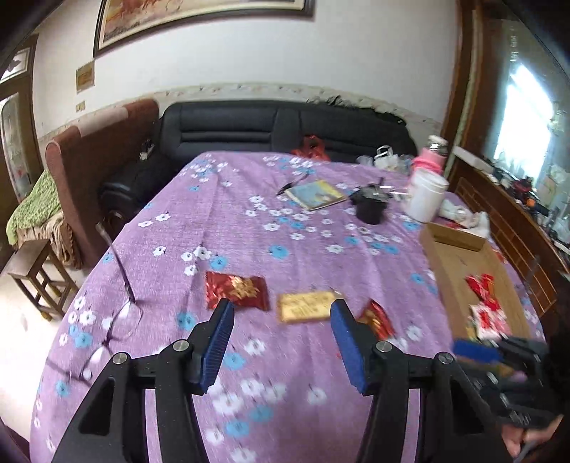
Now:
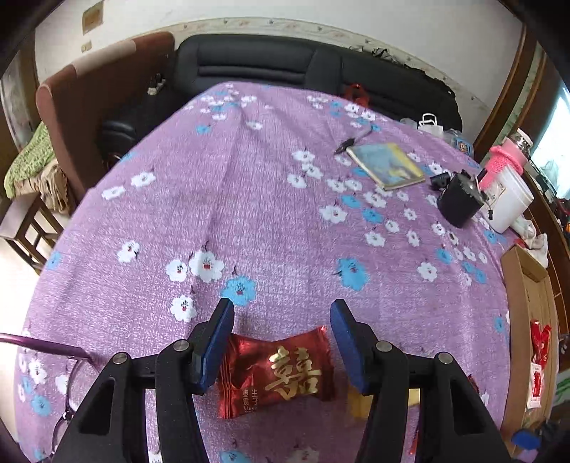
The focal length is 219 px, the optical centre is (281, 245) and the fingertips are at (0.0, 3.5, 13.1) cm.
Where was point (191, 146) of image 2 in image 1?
[189, 199]
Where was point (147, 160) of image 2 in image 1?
[163, 207]
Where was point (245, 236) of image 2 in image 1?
[222, 240]
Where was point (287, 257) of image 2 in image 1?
[243, 246]
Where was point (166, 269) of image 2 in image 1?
[181, 256]
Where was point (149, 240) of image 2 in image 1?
[171, 245]
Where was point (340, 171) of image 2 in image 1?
[278, 205]
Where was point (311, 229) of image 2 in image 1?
[257, 234]
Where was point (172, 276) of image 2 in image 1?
[184, 258]
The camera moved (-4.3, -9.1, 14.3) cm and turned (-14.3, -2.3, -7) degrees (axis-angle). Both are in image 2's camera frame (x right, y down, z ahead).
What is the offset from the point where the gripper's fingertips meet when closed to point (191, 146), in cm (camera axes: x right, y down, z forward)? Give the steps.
Match in image 1: (189, 199)
Lens distortion: too large to triangulate
Estimated depth: about 22.3 cm
Right of the camera: about -10.6 cm
Down from the camera: about -11.6 cm
Offset = (right, down, depth) - fingertips = (-10.6, -11.6, 22.3) - (0.0, 3.5, 13.1) = (-10.6, -15.1, 9.2) cm
Would closing now pinch that exact spot? no
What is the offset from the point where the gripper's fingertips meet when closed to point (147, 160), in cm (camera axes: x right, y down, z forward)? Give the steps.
Match in image 1: (163, 207)
Lens distortion: too large to triangulate
Estimated depth: about 20.0 cm
Right of the camera: about -15.1 cm
Down from the camera: about -9.6 cm
Offset = (right, down, depth) - fingertips = (-15.1, -9.6, 20.0) - (0.0, 3.5, 13.1) = (-15.1, -13.1, 6.9) cm
Would closing now pinch that exact spot? no
